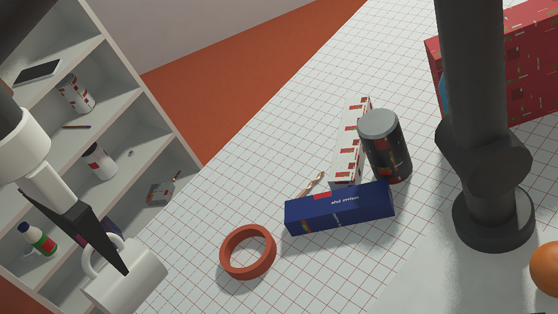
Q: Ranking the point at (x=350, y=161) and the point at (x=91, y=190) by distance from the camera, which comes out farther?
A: point at (x=91, y=190)
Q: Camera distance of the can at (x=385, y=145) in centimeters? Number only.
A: 84.9
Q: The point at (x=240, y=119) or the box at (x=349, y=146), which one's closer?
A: box at (x=349, y=146)
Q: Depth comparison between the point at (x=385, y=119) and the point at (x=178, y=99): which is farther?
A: point at (x=178, y=99)
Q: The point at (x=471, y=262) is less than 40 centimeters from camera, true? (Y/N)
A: N
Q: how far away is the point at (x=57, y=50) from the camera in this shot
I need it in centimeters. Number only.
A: 159.9
